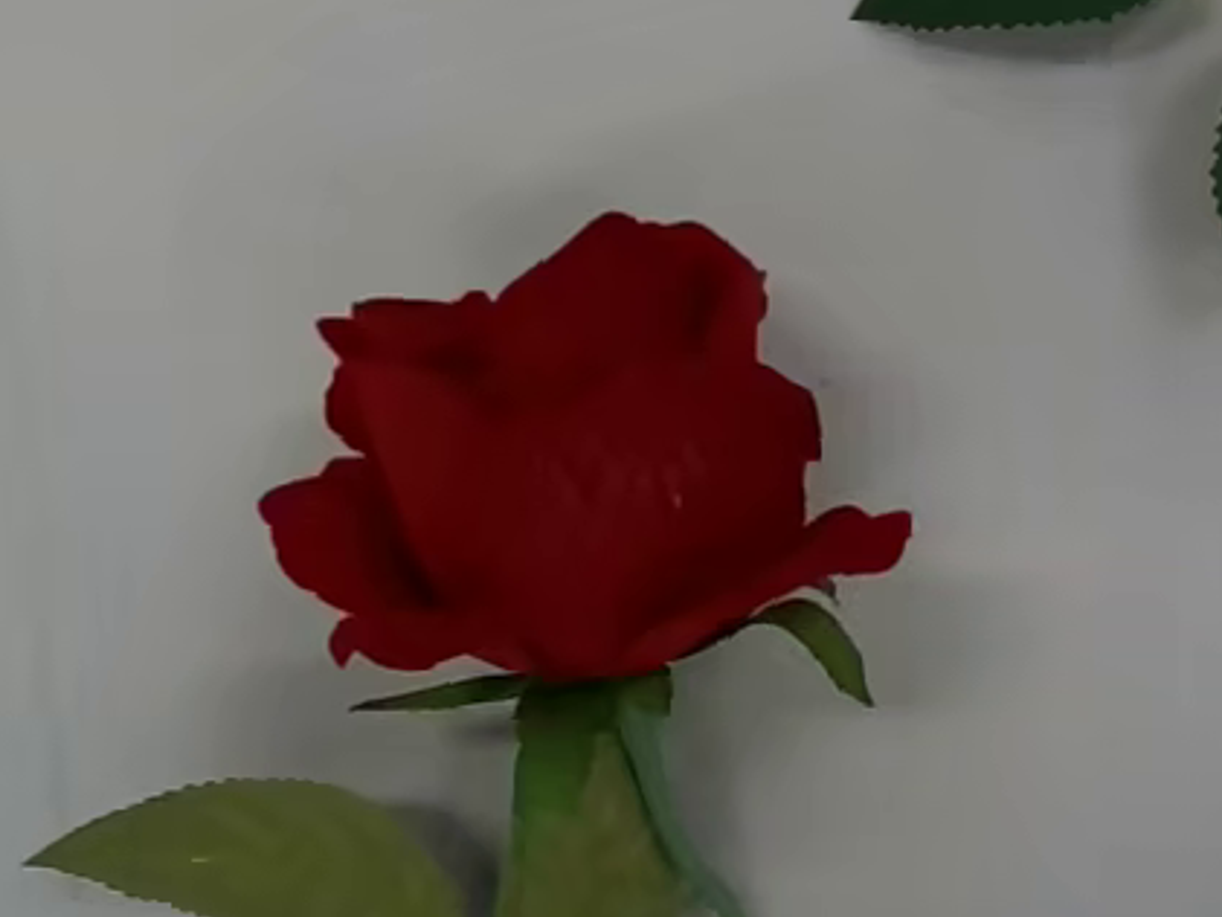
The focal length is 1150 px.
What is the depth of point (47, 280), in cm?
21.8
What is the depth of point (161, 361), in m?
0.216
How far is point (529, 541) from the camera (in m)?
0.151
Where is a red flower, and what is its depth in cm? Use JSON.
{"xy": [622, 451], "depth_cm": 14.8}
